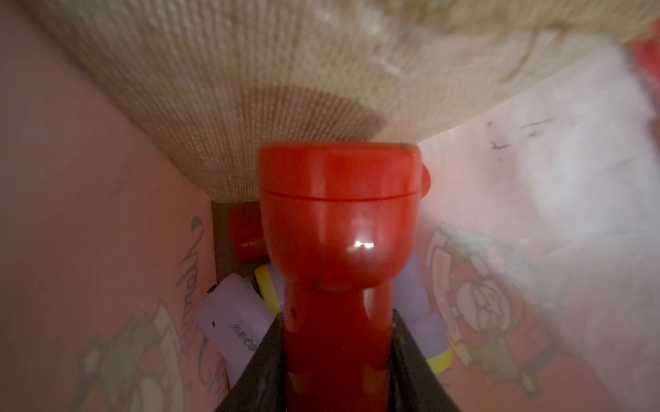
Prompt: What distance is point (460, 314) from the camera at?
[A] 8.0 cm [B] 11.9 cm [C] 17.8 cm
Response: C

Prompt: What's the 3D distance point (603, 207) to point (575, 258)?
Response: 3.0 cm

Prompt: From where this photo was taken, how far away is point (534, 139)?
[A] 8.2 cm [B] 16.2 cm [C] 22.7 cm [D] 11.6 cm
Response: D

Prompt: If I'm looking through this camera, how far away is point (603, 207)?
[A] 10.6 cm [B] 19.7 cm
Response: A

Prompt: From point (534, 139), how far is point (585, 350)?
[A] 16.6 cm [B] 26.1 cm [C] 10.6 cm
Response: C

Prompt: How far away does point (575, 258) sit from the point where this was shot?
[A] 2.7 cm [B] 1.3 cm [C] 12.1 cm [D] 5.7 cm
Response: C

